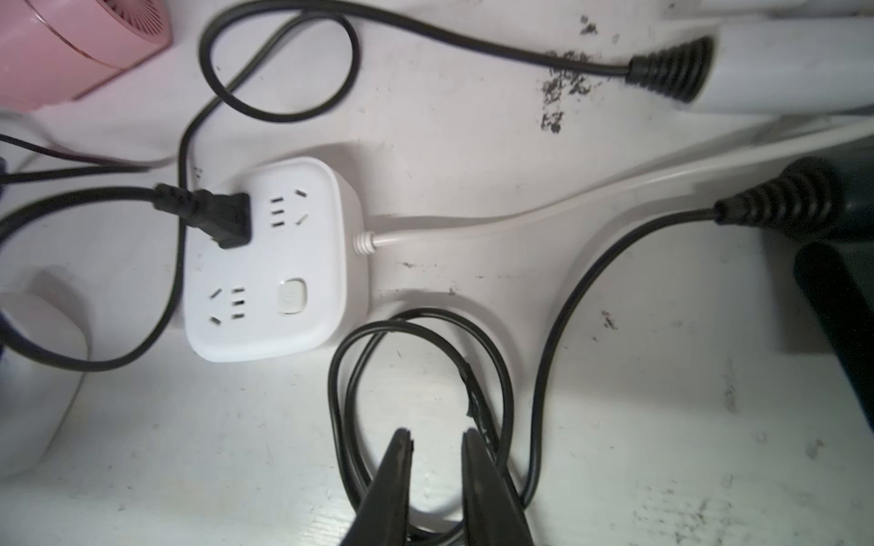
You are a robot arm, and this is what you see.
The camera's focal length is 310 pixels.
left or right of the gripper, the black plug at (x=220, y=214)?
left

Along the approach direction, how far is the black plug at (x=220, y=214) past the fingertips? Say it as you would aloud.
three inches

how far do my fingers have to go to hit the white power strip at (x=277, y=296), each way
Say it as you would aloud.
left: three inches; up: zero inches; forward: three inches

